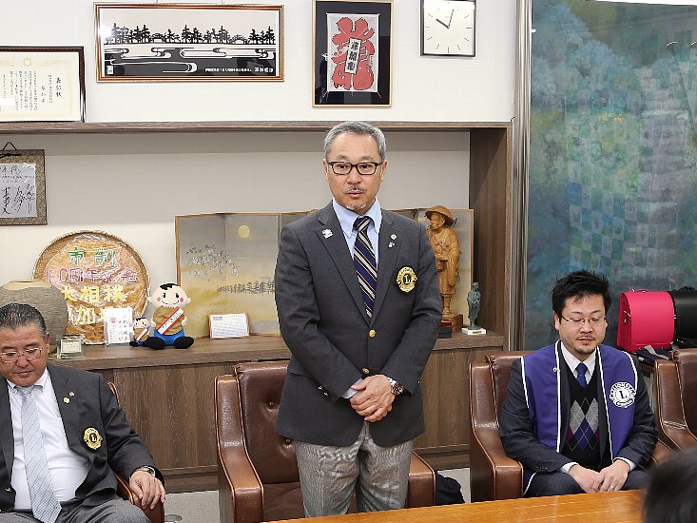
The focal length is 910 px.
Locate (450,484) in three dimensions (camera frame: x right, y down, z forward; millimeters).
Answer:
(379, 831, 3336)

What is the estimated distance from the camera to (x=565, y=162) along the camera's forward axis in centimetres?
523

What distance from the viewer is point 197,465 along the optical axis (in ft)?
14.7

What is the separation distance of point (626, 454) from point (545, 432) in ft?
0.94

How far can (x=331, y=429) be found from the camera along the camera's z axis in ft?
9.18

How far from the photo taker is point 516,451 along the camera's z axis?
3.09 metres

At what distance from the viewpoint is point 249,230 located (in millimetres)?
4919

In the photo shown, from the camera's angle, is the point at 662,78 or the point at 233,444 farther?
the point at 662,78

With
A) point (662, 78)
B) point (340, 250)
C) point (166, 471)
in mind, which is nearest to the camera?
point (340, 250)

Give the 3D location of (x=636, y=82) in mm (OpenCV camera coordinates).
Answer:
(1659, -1025, 5318)

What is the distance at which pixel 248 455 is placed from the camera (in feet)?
10.4

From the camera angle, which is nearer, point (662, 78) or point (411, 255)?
point (411, 255)

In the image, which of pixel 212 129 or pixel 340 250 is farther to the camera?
pixel 212 129

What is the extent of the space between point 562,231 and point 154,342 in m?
2.41

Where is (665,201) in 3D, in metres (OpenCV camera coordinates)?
(1.87, -0.35, 5.40)

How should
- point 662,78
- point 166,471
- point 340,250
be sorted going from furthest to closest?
1. point 662,78
2. point 166,471
3. point 340,250

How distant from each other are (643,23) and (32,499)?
422 centimetres

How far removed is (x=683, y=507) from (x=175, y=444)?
374 centimetres

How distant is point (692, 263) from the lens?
5.48m

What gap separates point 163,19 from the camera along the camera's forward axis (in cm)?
466

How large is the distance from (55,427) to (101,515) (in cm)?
34

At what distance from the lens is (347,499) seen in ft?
9.47

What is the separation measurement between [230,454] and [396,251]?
0.91 metres
